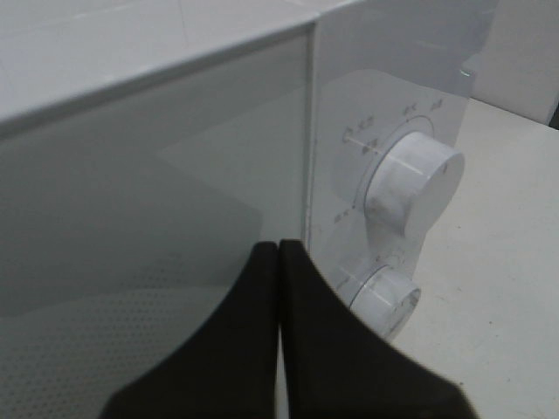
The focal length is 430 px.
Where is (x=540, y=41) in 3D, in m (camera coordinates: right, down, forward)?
(0.309, -0.176, 0.513)

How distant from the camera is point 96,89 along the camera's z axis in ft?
0.232

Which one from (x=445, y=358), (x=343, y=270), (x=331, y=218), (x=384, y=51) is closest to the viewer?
(x=384, y=51)

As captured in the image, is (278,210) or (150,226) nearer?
(150,226)

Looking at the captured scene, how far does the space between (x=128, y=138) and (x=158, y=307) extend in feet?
0.148

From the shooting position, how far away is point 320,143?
0.117m

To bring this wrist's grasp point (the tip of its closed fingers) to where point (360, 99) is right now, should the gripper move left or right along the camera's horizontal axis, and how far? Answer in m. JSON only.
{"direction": "right", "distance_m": 0.023}

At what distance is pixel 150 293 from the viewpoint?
0.099 m

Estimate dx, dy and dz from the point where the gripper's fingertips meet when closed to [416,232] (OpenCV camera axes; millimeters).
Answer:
(50, -16, 35)

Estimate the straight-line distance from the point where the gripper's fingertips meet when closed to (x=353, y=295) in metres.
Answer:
0.079

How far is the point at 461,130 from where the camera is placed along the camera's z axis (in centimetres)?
53.5

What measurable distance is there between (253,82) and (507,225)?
38.8 cm

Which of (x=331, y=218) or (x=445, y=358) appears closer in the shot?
(x=331, y=218)

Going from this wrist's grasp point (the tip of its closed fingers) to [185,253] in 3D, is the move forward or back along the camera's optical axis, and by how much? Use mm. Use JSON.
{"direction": "back", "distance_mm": 19}

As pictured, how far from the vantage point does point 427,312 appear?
0.333m

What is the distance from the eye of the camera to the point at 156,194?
0.287ft

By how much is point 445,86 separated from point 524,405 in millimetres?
237

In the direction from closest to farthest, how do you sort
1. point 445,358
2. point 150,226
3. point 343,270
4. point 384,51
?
point 150,226
point 384,51
point 343,270
point 445,358

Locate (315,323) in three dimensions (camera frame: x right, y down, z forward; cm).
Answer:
(0.7, 2.4, 7.9)

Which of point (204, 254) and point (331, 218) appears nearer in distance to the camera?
point (204, 254)

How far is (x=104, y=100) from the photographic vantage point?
72 millimetres

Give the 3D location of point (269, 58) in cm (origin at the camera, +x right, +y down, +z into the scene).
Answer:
(-0.2, -2.8, 9.1)

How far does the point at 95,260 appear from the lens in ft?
0.278

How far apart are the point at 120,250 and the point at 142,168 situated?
0.018 metres

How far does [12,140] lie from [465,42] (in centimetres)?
14.2

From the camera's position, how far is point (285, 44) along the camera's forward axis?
0.302 ft

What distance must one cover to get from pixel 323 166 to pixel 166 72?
58mm
